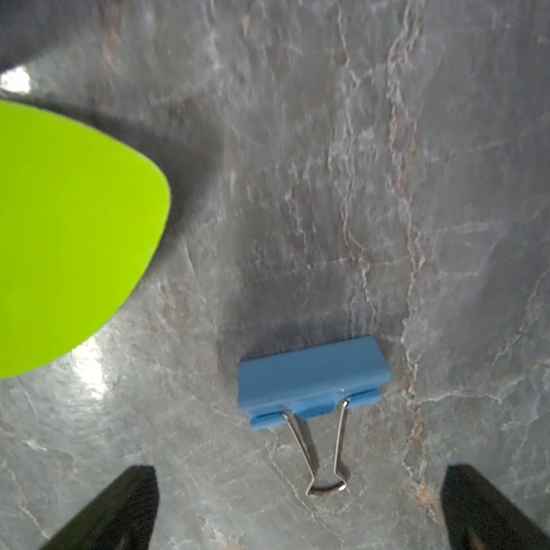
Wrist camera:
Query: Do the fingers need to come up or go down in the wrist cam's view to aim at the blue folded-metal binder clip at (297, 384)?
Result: Up.
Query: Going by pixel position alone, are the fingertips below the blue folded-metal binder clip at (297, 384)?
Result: Yes.
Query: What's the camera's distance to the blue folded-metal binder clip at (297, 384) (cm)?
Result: Approximately 11.2 centimeters.
